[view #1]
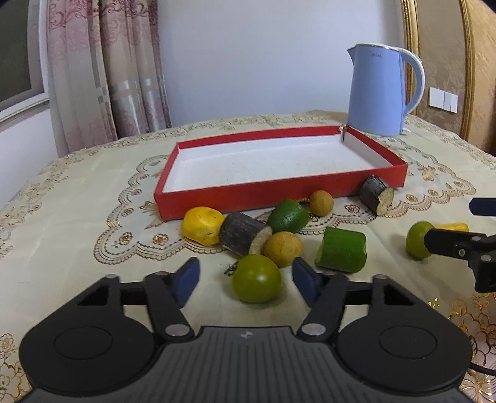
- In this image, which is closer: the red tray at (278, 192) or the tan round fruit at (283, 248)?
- the tan round fruit
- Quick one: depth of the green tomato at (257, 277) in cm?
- ~15cm
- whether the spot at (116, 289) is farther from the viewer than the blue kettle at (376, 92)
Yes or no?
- no
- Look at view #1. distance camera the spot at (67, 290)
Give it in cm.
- ~16cm
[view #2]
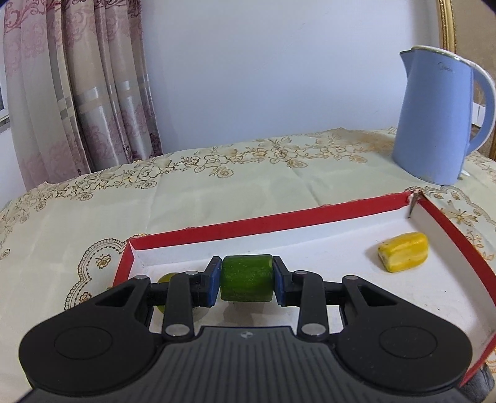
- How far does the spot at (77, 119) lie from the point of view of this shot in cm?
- ~56cm
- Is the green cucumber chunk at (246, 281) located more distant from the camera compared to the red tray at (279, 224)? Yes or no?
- no
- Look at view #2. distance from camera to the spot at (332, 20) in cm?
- ~64cm
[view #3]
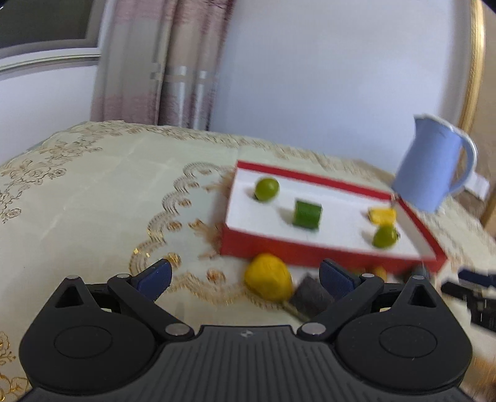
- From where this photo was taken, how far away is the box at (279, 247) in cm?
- ~21cm
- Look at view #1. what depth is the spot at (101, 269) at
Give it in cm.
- ~19cm
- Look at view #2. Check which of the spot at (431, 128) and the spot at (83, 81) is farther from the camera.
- the spot at (83, 81)
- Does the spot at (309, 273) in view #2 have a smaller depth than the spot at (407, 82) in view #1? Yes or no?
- yes
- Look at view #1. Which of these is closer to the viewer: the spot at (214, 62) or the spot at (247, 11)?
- the spot at (247, 11)
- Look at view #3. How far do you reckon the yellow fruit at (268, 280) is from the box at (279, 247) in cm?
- ~4cm
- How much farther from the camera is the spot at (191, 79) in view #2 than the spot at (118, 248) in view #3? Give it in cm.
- 71cm
